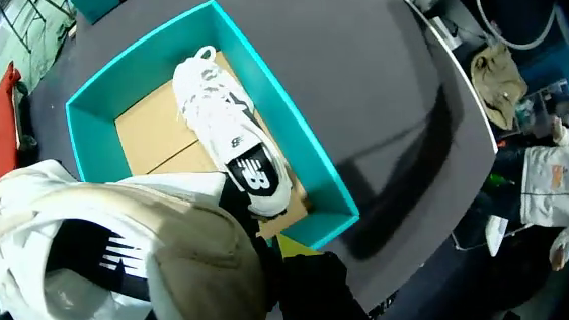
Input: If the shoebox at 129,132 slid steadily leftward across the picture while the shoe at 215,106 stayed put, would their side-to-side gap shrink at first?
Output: No
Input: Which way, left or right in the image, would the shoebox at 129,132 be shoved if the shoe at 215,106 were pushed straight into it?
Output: Left
